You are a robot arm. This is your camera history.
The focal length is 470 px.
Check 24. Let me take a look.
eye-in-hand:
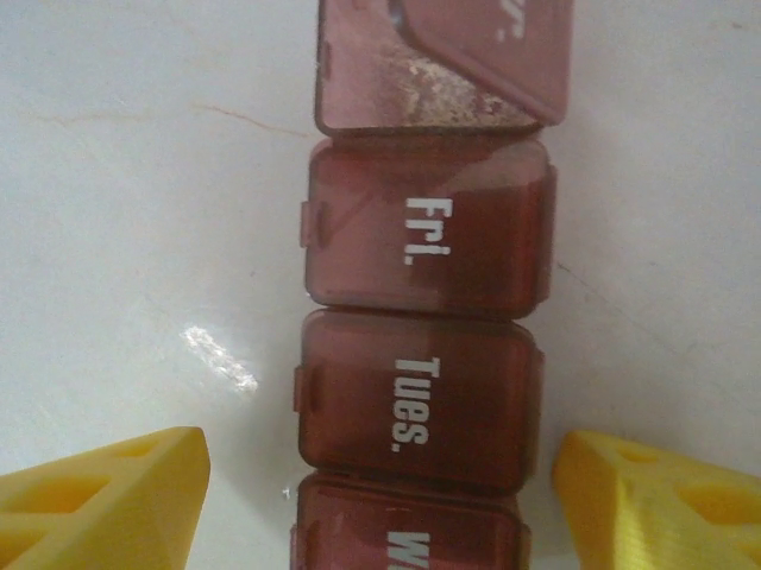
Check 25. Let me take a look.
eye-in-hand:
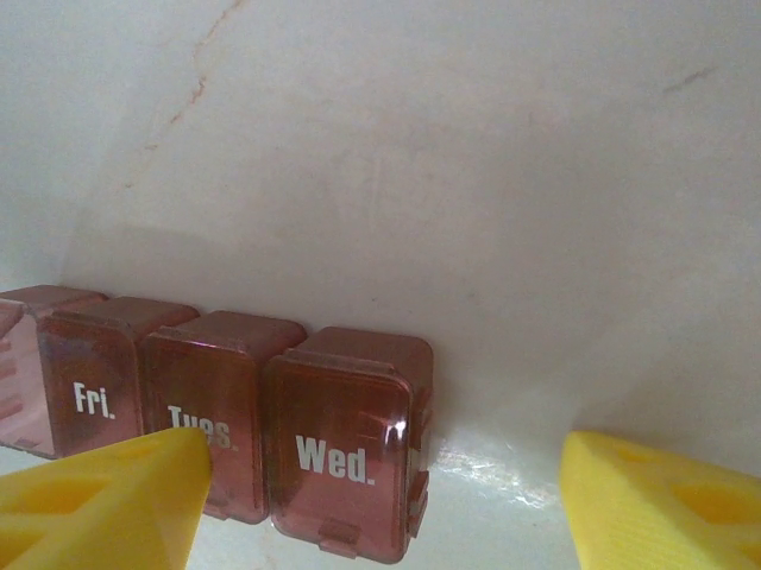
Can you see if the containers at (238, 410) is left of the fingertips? Yes.
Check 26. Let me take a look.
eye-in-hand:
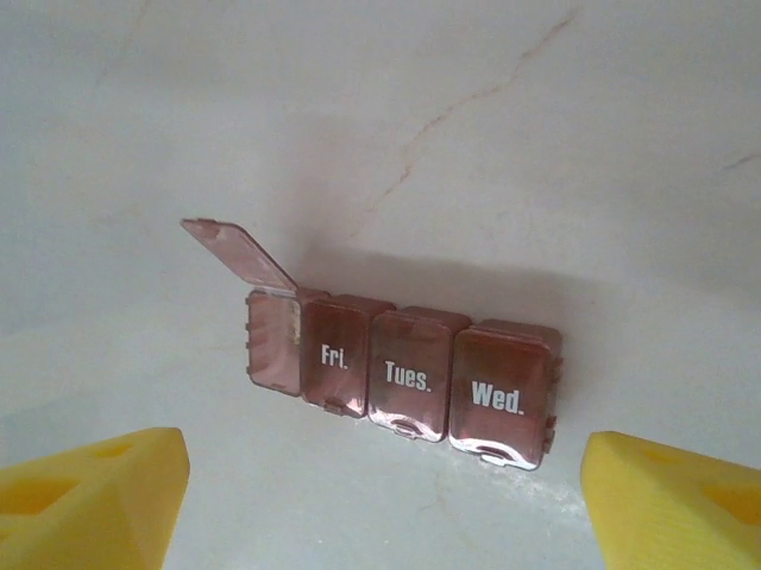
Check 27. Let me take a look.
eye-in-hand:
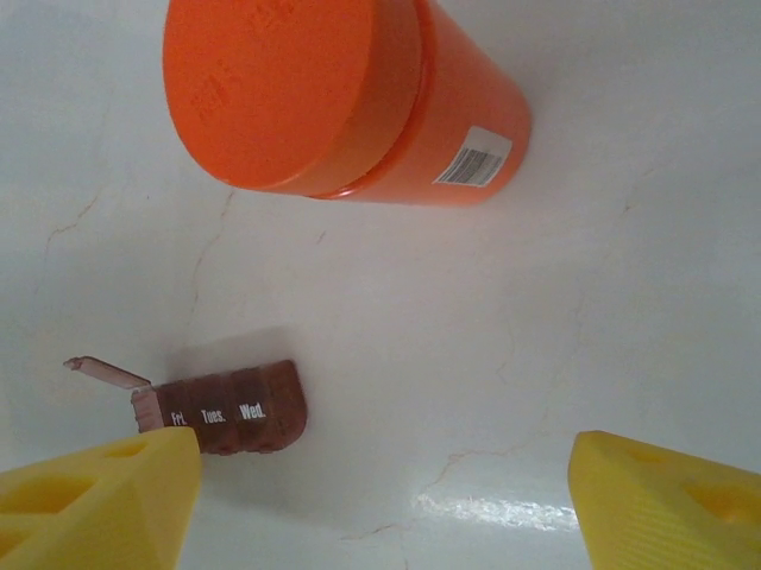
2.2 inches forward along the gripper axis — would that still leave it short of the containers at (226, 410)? Yes.
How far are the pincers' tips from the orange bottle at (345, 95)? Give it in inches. 2.6 inches.
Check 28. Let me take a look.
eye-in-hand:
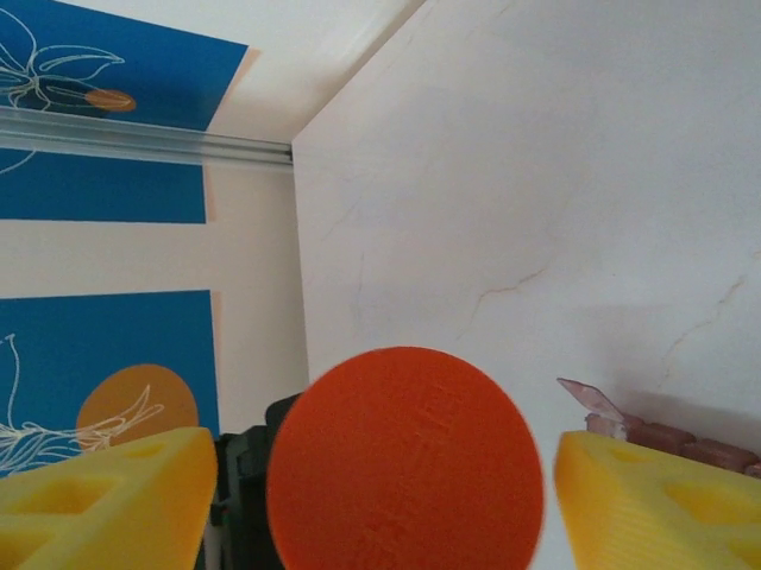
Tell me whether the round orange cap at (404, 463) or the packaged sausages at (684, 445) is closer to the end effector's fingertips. The round orange cap.
